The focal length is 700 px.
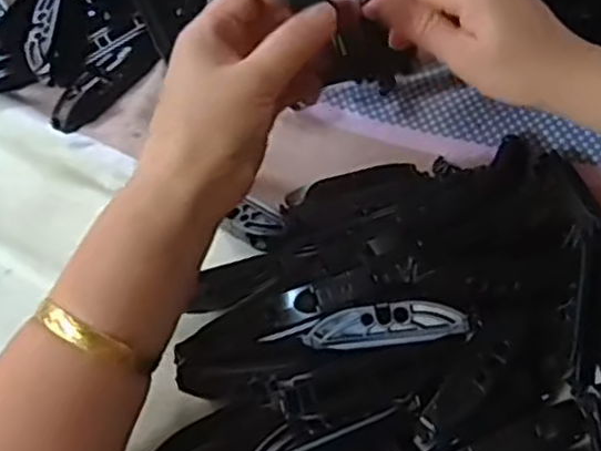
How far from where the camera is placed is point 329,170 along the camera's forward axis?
0.408 meters

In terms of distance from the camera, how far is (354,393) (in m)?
0.323

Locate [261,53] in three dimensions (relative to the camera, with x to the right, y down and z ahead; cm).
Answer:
(-1.6, -7.7, 30.9)

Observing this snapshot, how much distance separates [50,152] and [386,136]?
20.5 cm

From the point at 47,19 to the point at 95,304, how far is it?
0.239 meters

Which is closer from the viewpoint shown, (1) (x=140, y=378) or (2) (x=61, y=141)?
(1) (x=140, y=378)

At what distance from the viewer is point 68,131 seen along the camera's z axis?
0.459 meters

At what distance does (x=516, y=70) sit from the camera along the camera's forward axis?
0.328m

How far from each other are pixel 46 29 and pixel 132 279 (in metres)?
0.230

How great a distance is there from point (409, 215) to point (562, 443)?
122 millimetres

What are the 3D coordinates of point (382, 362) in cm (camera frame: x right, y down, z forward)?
(3.8, 5.9, 32.1)

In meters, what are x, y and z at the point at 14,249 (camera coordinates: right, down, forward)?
(-0.155, 0.010, 0.441)

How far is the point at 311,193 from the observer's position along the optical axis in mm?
389

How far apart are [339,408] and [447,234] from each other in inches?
3.52

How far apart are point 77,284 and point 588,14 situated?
31.3 cm

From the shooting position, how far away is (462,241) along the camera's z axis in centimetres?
32.4

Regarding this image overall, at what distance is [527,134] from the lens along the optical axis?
38.7 centimetres

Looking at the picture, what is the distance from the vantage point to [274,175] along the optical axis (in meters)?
0.415

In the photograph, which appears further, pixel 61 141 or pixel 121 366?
pixel 61 141

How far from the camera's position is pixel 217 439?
0.354m
